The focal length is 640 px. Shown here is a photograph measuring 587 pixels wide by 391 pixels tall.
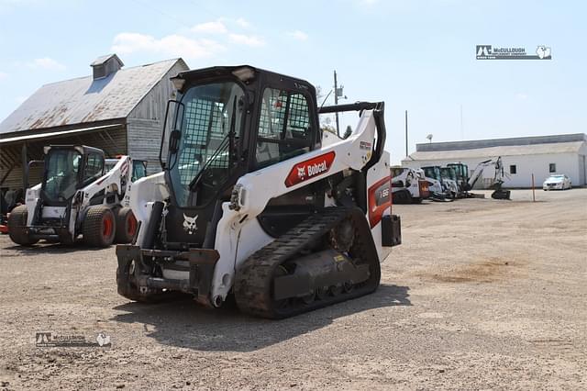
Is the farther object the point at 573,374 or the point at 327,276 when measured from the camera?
the point at 327,276

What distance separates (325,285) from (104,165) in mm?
10741

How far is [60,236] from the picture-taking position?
50.3 feet

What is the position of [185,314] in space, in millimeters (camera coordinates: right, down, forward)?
(-1246, 1373, 7430)

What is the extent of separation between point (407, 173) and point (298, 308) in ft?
97.6

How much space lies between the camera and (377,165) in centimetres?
939

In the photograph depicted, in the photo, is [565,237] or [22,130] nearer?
[565,237]

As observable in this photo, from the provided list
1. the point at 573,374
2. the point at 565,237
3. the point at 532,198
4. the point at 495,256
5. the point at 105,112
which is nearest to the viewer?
the point at 573,374

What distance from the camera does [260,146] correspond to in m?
7.49

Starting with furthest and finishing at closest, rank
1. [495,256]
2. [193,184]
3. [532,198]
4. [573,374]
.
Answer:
[532,198] → [495,256] → [193,184] → [573,374]

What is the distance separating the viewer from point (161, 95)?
3281 cm

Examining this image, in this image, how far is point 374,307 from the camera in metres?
7.62

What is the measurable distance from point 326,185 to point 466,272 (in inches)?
134

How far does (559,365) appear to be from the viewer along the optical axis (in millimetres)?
5113

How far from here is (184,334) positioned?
21.1ft

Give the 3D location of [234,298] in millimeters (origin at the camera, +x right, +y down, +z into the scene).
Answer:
(-701, 1223, 7617)

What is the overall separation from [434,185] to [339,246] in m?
30.9

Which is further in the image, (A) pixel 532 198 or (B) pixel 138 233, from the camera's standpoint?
(A) pixel 532 198

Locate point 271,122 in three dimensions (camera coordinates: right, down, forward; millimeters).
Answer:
(-268, -871, 7672)

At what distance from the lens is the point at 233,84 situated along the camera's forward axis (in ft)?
24.9

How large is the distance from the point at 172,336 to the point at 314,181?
266 cm

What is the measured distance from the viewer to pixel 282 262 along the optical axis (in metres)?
6.98

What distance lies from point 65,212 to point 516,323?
1192cm
